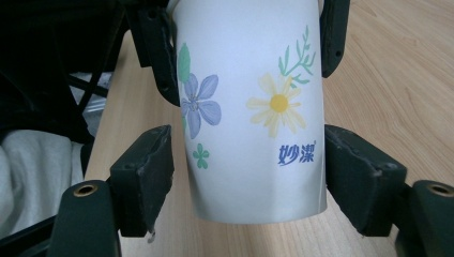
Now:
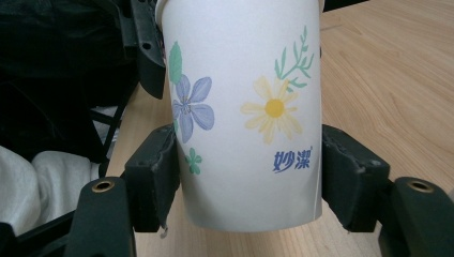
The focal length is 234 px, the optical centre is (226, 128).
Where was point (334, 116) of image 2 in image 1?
[344, 110]
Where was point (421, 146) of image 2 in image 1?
[437, 151]
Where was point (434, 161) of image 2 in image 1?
[451, 169]
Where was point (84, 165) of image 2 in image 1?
[63, 147]
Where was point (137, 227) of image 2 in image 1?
on the gripper
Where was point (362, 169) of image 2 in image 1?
on the gripper
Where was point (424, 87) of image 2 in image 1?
[442, 83]
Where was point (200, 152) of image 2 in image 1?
moved
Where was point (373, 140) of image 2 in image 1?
[386, 142]
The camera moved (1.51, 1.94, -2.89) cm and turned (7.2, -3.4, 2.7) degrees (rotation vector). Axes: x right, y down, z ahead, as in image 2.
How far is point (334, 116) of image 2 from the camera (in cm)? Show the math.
In image 1: (344, 110)
Lens distortion: small
With the camera's turn undone = (344, 110) rotated by (-7.2, 3.4, -2.7) degrees = (361, 133)
Parallax in x = 361 - 334 = 27 px
Pixels from centre = 361 - 226 = 135 px
Depth = (focal length * move right - pixels from centre * move ahead) / parallax = (234 * 1.51 - 135 * (-2.89)) / 27 = (353.34 - (-390.15)) / 27 = 743.49 / 27 = 27.5 cm
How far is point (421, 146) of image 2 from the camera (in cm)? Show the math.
In image 1: (437, 151)
Lens distortion: small
With the camera's turn undone = (437, 151) rotated by (-7.2, 3.4, -2.7) degrees = (470, 172)
Parallax in x = 470 - 421 = 49 px
Pixels from centre = 470 - 226 = 244 px
Depth = (focal length * move right - pixels from centre * move ahead) / parallax = (234 * 1.51 - 244 * (-2.89)) / 49 = (353.34 - (-705.16)) / 49 = 1058.5 / 49 = 21.6 cm
